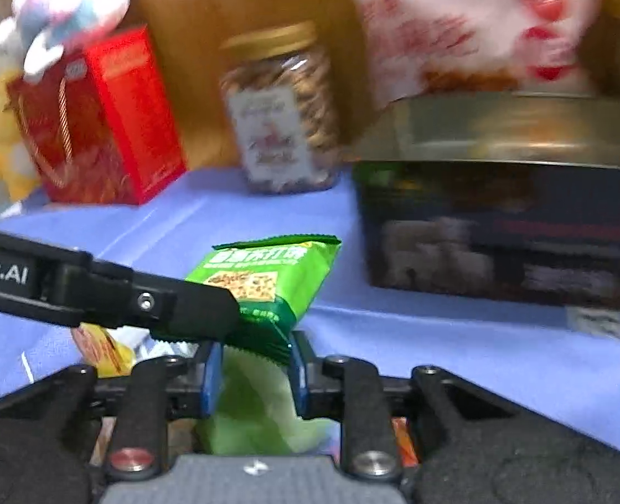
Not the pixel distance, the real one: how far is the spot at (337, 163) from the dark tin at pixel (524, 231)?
24.4 cm.
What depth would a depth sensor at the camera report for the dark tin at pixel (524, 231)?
19.8 cm.
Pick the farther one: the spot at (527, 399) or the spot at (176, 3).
The spot at (176, 3).
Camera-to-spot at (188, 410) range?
8.8 cm.
